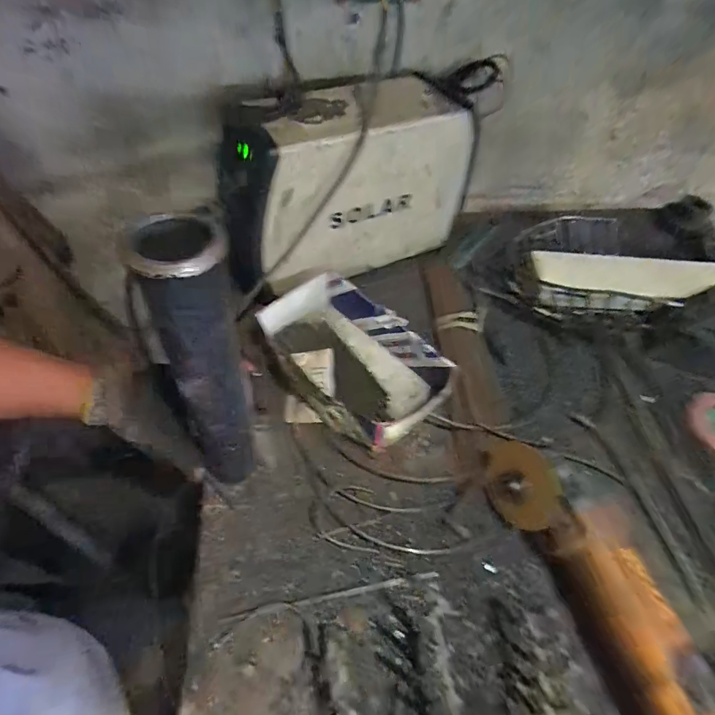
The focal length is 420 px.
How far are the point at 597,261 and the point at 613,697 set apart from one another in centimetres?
52.0

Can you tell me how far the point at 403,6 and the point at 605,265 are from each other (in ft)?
1.52

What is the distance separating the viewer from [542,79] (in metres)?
0.72

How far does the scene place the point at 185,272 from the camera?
215 mm

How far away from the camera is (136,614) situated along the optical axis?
694mm

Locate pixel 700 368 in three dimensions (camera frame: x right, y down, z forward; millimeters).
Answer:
(460, 14, 560)

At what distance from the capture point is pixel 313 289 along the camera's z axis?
57.3 cm

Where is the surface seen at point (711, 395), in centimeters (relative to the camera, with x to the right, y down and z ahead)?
(47.1, 5.0, 55.4)

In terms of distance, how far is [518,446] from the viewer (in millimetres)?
454

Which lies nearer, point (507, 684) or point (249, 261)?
point (507, 684)

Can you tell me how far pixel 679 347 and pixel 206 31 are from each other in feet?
2.74

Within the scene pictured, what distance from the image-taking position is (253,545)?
410 millimetres

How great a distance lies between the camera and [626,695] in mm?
360

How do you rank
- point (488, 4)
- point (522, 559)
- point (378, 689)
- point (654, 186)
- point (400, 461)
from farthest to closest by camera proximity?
point (654, 186) > point (488, 4) > point (400, 461) > point (522, 559) > point (378, 689)

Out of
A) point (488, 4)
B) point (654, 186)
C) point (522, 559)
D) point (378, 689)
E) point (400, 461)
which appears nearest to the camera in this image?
point (378, 689)

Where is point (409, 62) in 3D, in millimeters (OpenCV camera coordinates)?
(81, -464, 656)

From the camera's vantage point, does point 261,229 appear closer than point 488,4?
Yes

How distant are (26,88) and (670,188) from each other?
44.40 inches

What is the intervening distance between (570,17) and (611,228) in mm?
382

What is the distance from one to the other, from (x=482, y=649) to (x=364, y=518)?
15.3 cm

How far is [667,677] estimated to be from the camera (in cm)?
32.4

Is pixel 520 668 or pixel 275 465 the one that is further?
pixel 275 465

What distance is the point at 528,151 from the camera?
2.689ft
